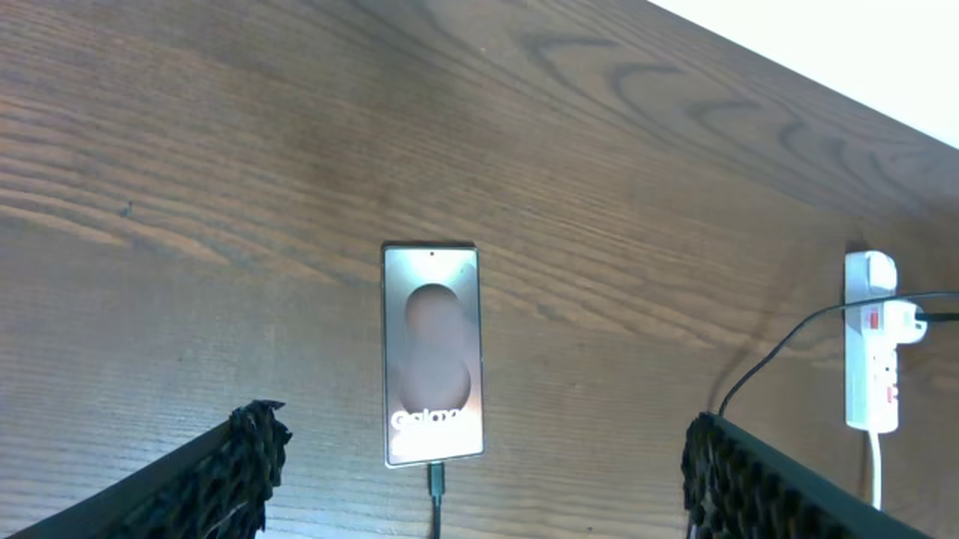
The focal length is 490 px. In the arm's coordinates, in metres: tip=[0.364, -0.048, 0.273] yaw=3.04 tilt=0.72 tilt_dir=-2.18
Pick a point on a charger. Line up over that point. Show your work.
Charger: pixel (436, 491)
Spot straight below the gripper: (329, 370)
Error right in the picture ≈ 0.083 m
Error up in the picture ≈ -0.090 m
Picture right, in the arm's axes = (cos(yaw), sin(yaw)) = (cos(3.04), sin(3.04)) = (-0.995, 0.101)
Picture up, in the arm's axes = (-sin(yaw), cos(yaw)) = (-0.101, -0.995)
Move = error right * picture right + error up * picture up = 0.083 * (-0.995, 0.101) + (-0.090) * (-0.101, -0.995) = (-0.073, 0.098) m
Target = tip + move = (0.364, -0.048) + (-0.073, 0.098) = (0.291, 0.050) m
Length of the move = sqrt((-0.073)^2 + 0.098^2) = 0.122 m
Lined up already (within 0.02 m)? 0.122 >= 0.02, so no
